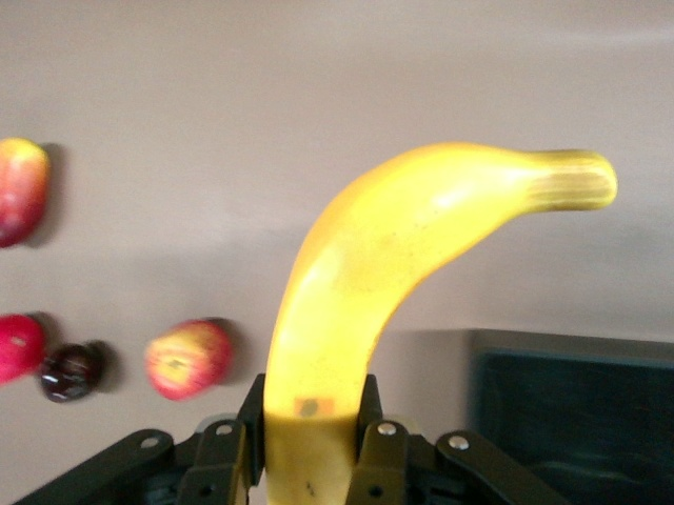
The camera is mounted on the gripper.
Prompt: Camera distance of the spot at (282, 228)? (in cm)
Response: 40.8 cm

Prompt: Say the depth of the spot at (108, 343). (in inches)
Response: 17.8 in

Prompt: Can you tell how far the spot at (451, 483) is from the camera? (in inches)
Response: 4.1 in

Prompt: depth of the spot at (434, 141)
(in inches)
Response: 14.9 in

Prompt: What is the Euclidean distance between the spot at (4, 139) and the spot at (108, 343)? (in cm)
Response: 23.8 cm

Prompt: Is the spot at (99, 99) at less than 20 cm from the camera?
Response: no

